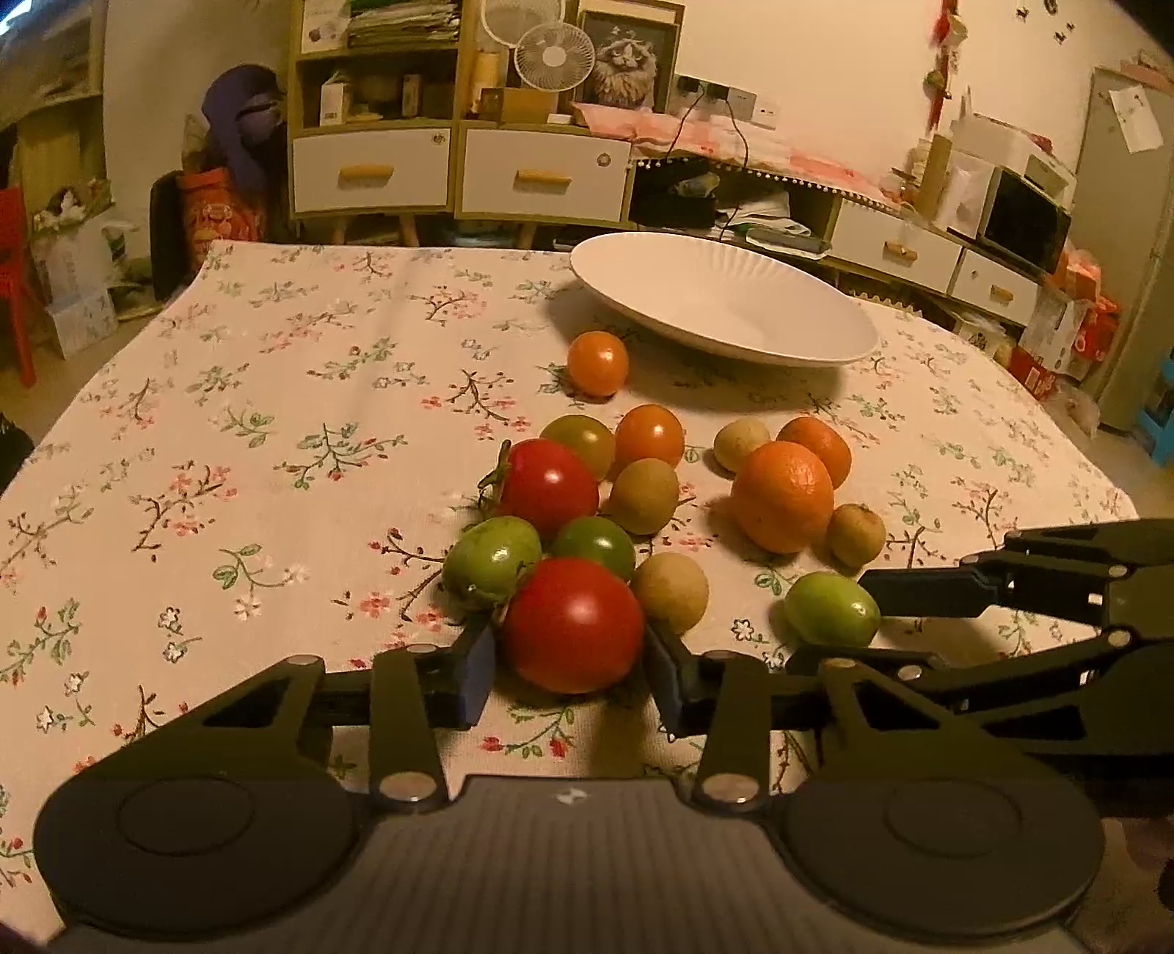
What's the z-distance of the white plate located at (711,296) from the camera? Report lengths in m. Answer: It's 0.384 metres away.
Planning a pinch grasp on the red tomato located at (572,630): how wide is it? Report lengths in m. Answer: Looks like 0.036 metres.
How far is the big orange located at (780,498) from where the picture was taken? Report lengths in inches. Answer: Depth: 7.5 inches.
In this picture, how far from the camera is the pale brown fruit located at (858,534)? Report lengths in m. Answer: Looks like 0.195 metres.
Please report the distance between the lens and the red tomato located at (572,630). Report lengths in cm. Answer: 13.3 centimetres, roughly.
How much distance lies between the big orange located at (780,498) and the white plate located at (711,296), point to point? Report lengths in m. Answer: Roughly 0.250 metres.
